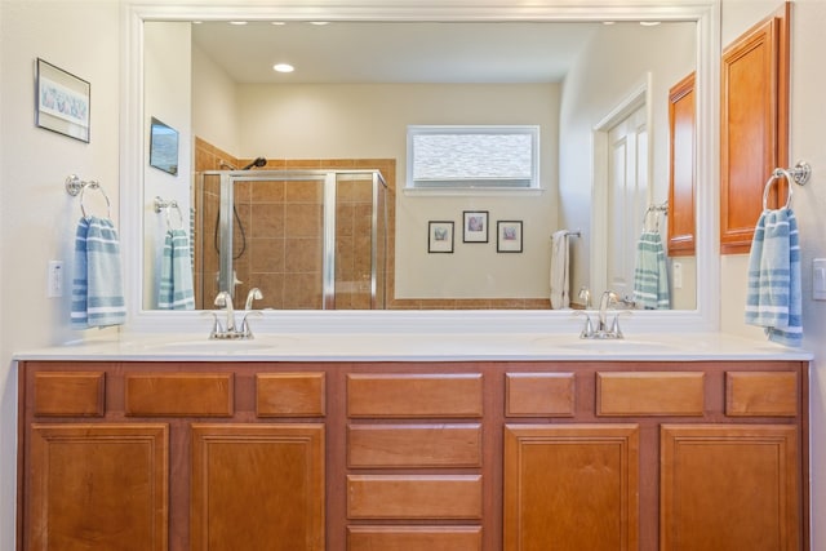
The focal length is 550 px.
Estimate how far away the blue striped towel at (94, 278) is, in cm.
190.9
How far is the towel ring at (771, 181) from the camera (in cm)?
180.2
